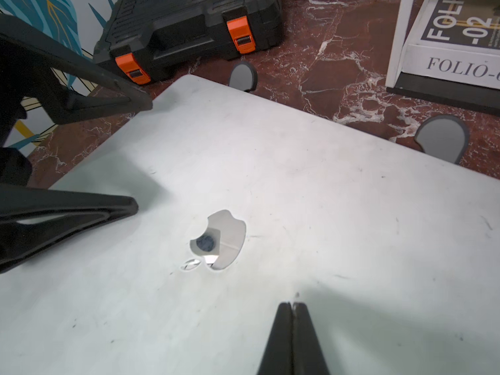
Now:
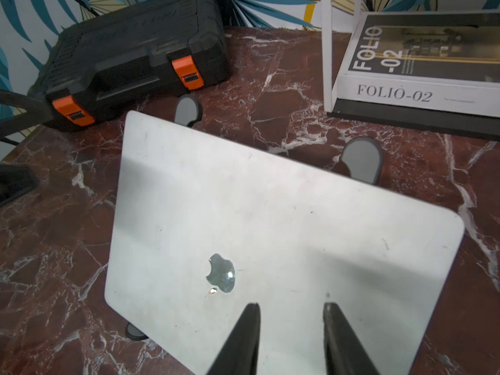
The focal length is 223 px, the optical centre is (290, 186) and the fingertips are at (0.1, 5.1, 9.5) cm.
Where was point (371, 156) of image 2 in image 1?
[454, 135]
